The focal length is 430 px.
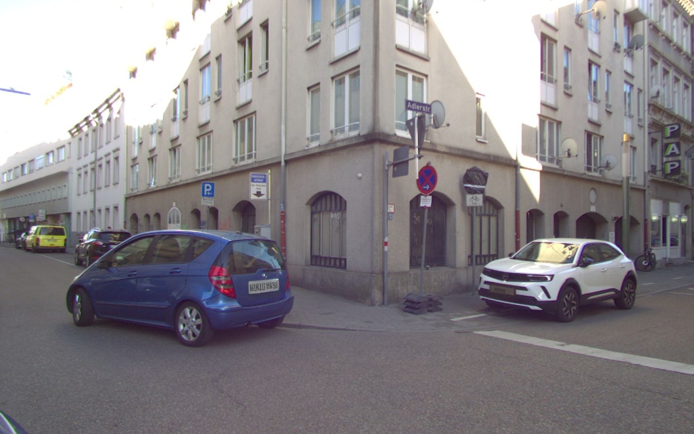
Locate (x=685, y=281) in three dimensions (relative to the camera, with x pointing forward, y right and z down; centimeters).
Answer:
(1535, 1237, 231)

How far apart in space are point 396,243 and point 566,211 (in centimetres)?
821

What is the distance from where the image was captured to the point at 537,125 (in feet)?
44.6

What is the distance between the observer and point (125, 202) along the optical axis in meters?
25.8

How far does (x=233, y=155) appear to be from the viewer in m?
14.8

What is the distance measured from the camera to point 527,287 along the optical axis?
25.6 feet

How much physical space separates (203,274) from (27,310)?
5.46 meters

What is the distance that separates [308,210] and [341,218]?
1320 mm

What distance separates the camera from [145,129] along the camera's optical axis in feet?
75.1

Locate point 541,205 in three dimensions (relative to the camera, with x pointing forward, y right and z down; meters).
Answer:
(13.43, 6.17, -0.34)

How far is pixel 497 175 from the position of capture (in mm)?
11977

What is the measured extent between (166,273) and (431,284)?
20.2 ft

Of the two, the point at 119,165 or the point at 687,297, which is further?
the point at 119,165

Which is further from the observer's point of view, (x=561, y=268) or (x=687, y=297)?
(x=687, y=297)

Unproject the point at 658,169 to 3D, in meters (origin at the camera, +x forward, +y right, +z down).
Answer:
(20.00, 14.75, -2.20)

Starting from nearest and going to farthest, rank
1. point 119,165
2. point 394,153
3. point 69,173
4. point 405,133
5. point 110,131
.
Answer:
point 394,153 < point 405,133 < point 119,165 < point 110,131 < point 69,173

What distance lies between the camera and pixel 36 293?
10957 millimetres

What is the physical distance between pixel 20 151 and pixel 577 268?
61879mm

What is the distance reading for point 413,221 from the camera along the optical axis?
33.8 feet

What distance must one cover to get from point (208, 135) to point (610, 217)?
16.0 meters

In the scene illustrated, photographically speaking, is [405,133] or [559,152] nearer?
[405,133]

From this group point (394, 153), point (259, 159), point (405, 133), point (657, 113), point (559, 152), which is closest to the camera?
point (394, 153)

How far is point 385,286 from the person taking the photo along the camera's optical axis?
9.21 meters
